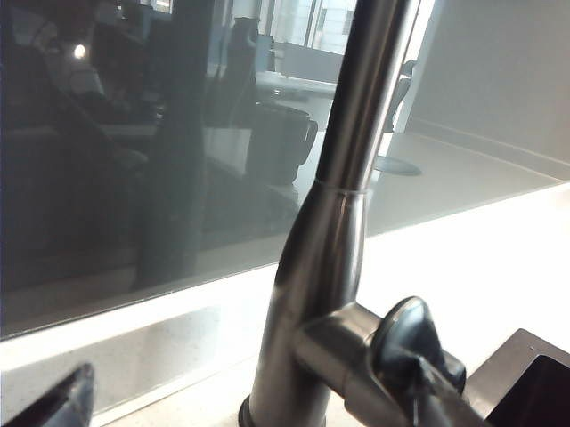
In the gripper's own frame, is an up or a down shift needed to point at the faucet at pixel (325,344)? down
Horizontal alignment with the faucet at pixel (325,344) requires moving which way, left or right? right
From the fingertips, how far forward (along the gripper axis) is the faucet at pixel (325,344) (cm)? 6.0
